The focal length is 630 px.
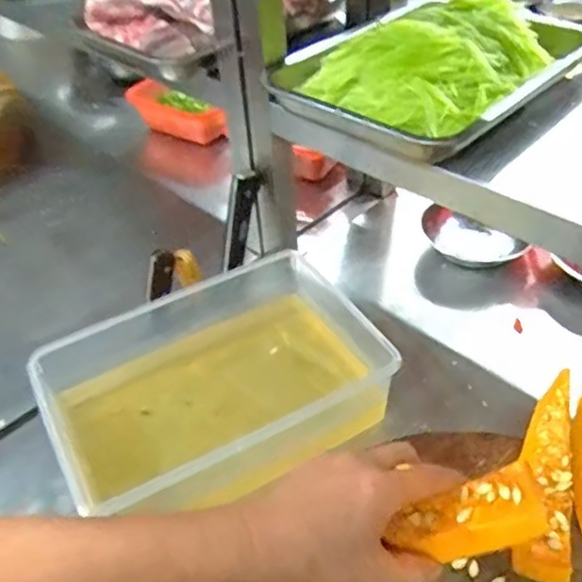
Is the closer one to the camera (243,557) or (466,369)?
(243,557)

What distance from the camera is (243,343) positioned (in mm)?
825

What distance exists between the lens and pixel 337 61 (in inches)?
29.02

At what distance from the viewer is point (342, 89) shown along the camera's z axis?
2.353ft

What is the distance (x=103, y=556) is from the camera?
12.97 inches

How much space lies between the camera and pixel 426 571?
376 mm

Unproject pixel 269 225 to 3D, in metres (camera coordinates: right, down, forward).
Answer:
(-0.031, -0.093, 0.916)

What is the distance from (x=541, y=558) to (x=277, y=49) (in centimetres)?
59.3

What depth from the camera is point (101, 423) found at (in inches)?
28.33

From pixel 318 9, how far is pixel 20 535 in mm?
778

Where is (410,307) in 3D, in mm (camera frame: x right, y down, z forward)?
(211, 29, 1112)

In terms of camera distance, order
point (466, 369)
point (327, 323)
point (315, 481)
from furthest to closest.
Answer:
point (327, 323) > point (466, 369) > point (315, 481)

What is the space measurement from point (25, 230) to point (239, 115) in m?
0.440

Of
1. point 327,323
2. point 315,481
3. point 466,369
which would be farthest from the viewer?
point 327,323

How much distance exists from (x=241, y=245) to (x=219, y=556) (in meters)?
0.624

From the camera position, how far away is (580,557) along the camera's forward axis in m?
0.487

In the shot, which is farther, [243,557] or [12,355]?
[12,355]

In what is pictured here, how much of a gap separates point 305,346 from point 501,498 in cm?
48.8

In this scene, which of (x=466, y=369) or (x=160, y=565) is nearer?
(x=160, y=565)

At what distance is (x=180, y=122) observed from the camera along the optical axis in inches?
45.49

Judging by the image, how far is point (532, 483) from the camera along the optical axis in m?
0.372

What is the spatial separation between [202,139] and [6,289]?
46.6cm

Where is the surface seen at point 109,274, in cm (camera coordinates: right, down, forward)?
(-26.4, -2.3, 92.8)
